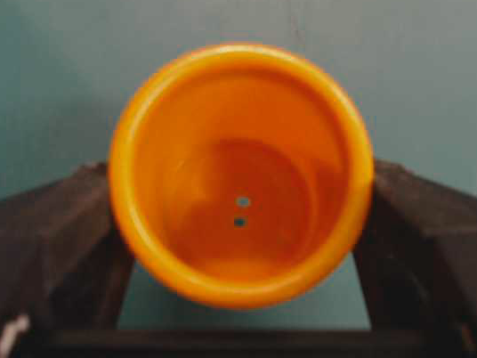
(1) will need to grip the cup, how wide is it
a: 3.7 inches
b: 1.3 inches
c: 2.2 inches
Solution: c
